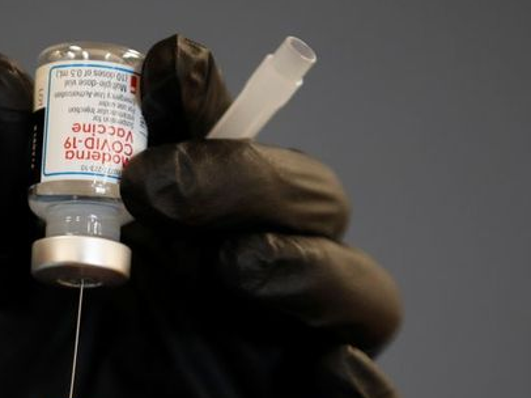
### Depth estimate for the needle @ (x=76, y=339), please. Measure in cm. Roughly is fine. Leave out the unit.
32

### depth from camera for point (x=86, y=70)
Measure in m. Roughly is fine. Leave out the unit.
0.31

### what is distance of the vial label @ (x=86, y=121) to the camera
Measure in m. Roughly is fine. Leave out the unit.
0.30

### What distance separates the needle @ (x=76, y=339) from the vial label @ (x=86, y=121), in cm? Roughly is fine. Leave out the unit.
5

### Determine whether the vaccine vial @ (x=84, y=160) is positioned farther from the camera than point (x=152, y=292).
no

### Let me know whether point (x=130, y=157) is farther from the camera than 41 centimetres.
no

